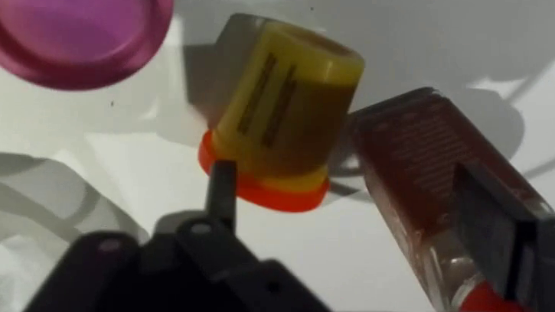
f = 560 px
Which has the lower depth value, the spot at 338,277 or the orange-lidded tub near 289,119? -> the orange-lidded tub near 289,119
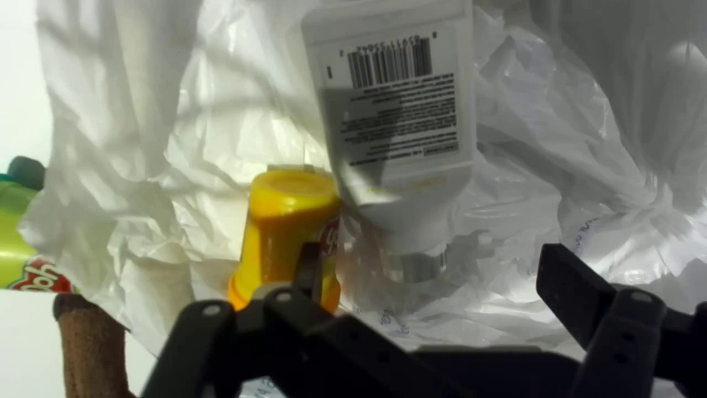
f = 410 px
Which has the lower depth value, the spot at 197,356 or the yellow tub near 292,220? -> the spot at 197,356
